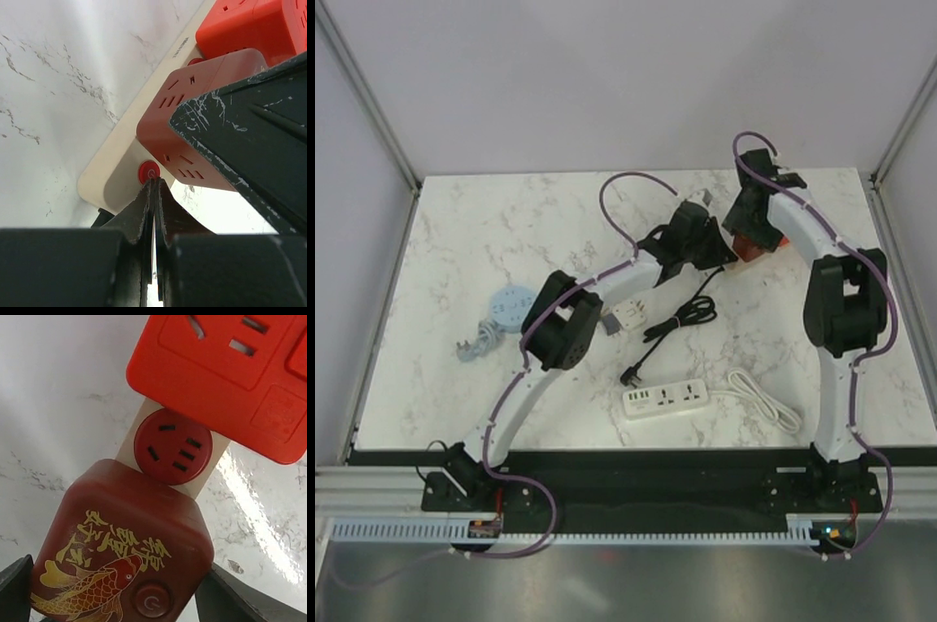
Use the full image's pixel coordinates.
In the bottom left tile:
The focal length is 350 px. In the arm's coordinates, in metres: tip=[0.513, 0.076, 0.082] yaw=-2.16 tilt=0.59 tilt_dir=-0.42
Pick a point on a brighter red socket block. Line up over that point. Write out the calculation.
Brighter red socket block: at (253, 364)
Going straight down, the gripper lands at: (126, 521)
Gap right in the picture: about 0.043 m
Gap up in the picture: about 0.076 m
Picture right, in the arm's axes = (cos(yaw), sin(yaw)) = (cos(-2.16), sin(-2.16)) = (-0.556, -0.831)
Picture up, in the arm's axes = (-sin(yaw), cos(yaw)) = (0.831, -0.556)
Move = gap right * picture right + gap up * picture up = 0.043 * (-0.556, -0.831) + 0.076 * (0.831, -0.556) = (0.039, -0.078) m
New position = tip + move = (0.513, 0.076) + (0.039, -0.078) = (0.552, -0.002) m
Distance to move = sqrt(0.039^2 + (-0.078)^2) = 0.087 m
Lined up before moving (within 0.02 m)? 0.087 >= 0.02, so no
